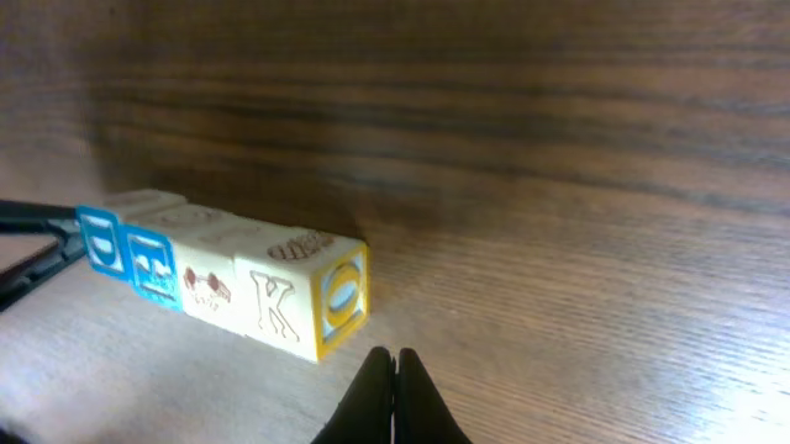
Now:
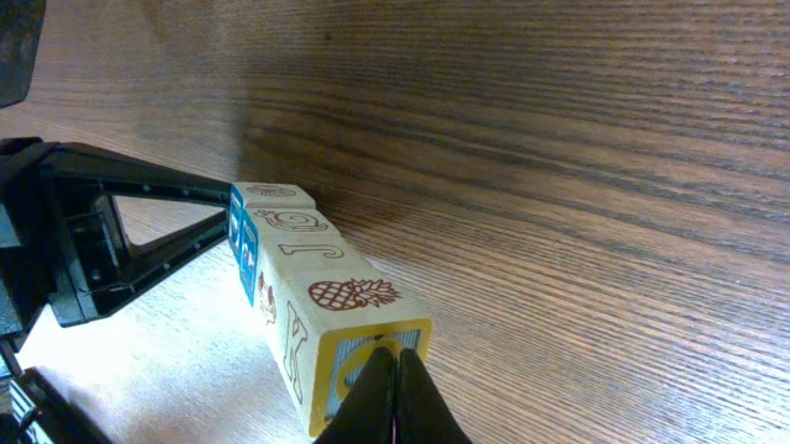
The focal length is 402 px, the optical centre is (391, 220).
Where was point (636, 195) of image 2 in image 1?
[398, 128]
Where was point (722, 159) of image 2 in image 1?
[455, 79]
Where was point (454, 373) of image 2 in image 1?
hidden
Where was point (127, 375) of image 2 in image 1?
[50, 395]
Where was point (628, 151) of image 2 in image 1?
[383, 84]
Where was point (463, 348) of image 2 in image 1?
hidden
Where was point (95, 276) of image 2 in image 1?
out of view
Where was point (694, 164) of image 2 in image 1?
[435, 88]
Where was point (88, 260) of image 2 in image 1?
out of view
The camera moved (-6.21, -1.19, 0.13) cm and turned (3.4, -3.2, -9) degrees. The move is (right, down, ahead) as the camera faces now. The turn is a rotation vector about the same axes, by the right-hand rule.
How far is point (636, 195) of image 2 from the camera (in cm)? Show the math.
Same point in image 1: (398, 128)
Lens distortion: small
Corrected for the turn = (398, 128) rotated by (-3.4, 3.2, 9) degrees = (433, 156)
Disparity in x = 433 - 636 = -203 px
Pixels from centre = 433 - 391 = 42 px
Depth = (focal length * move right - pixels from centre * move ahead) / disparity = (402 * (-6.21) - 42 * 0.13) / (-203) = (-2496.42 - 5.46) / (-203) = -2501.88 / (-203) = 12.3 cm
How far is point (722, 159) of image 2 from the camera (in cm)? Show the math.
Same point in image 1: (455, 79)
Lens distortion: small
Corrected for the turn = (455, 79) rotated by (-3.4, 3.2, 9) degrees = (496, 117)
Disparity in x = 496 - 722 = -226 px
Pixels from centre = 496 - 391 = 105 px
Depth = (focal length * move right - pixels from centre * move ahead) / disparity = (402 * (-6.21) - 105 * 0.13) / (-226) = (-2496.42 - 13.65) / (-226) = -2510.07 / (-226) = 11.1 cm
